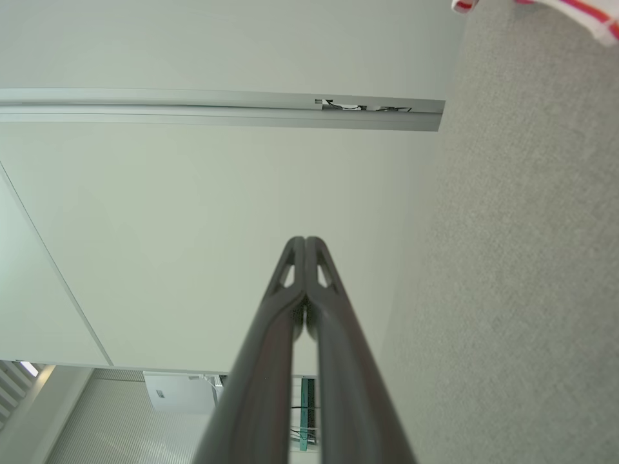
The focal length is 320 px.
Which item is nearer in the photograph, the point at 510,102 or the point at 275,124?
the point at 510,102

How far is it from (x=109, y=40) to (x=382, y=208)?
65.4 cm

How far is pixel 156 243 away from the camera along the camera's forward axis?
87.3 centimetres

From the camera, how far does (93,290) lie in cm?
99.4

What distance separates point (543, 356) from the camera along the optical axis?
178mm

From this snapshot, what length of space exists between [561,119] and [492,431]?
0.695ft

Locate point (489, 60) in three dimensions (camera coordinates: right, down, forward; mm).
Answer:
(144, -137, 246)

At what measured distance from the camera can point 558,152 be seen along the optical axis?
170mm

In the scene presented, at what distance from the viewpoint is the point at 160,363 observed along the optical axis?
4.087 feet

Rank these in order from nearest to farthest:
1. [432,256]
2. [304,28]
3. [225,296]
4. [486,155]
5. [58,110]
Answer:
1. [486,155]
2. [432,256]
3. [304,28]
4. [58,110]
5. [225,296]

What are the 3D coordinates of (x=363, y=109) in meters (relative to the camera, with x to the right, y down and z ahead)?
(0.111, -0.250, 0.641)

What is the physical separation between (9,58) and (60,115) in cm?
12.7

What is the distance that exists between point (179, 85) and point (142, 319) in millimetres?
814

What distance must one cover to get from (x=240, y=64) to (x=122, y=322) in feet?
3.155

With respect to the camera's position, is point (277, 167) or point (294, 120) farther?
point (277, 167)

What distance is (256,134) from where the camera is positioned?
26.36 inches

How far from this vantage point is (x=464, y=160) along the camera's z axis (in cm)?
27.9

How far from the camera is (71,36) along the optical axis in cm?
56.1

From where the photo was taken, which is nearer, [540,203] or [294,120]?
[540,203]

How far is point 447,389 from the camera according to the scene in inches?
11.57

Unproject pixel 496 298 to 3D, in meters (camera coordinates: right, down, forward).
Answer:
(0.132, 0.046, 0.223)

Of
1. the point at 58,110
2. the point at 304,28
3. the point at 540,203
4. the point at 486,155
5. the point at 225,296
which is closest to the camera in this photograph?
the point at 540,203

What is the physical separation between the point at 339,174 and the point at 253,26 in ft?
1.095
